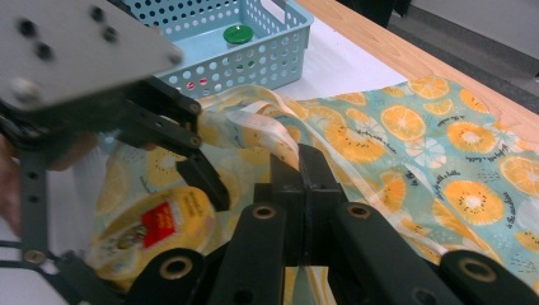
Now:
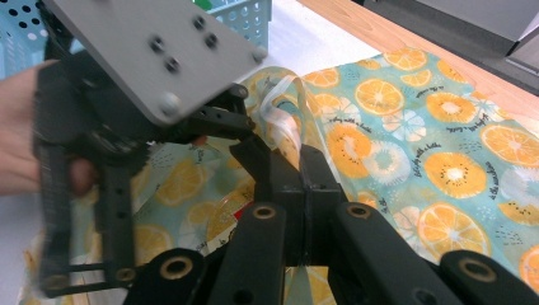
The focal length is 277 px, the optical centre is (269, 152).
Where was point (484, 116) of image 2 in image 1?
[504, 146]
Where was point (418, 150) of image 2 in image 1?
[438, 177]
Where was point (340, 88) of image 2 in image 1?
[368, 109]
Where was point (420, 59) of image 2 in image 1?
[442, 88]
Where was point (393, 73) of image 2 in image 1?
[416, 101]
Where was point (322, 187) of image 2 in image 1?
on the gripper
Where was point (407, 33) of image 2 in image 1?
[433, 61]
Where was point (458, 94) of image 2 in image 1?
[478, 124]
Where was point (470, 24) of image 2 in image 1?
[499, 43]
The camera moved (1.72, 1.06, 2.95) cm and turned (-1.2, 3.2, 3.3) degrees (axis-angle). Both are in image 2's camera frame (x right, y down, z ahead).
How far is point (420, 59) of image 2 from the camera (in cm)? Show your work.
Match in image 1: (442, 88)
Lens distortion: small
Corrected for the turn = (442, 88) rotated by (1.2, -3.2, -3.3) degrees = (418, 75)
Parallax in y = 75 − 59 = 16 px
Pixels from centre = 75 − 152 = -77 px
Depth = (focal length × move down − pixels from centre × move ahead) ÷ parallax = (277 × 1.06 − (-77) × 2.95) ÷ 16 = (293.62 − (-227.15)) ÷ 16 = 520.77 ÷ 16 = 32.5 cm
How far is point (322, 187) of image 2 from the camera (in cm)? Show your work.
Match in image 1: it moves with the camera, so can't triangulate
Depth ≈ 8.2 cm
